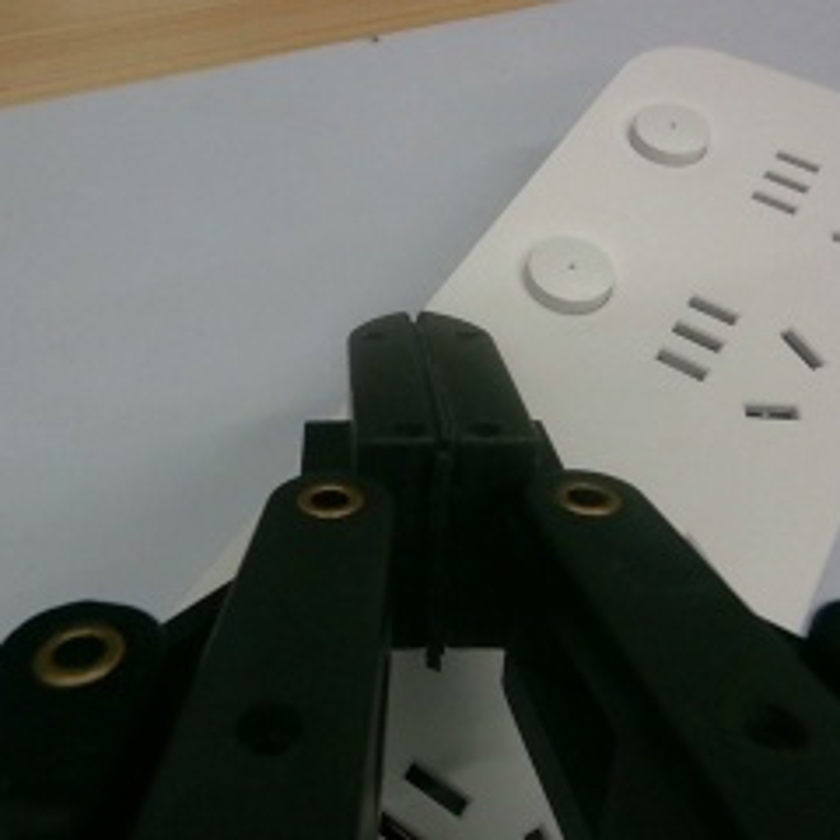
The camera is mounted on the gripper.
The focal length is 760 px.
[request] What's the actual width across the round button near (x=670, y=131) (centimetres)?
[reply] Best guess: 1.4 centimetres.
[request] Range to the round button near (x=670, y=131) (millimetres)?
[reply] Depth: 140 millimetres.
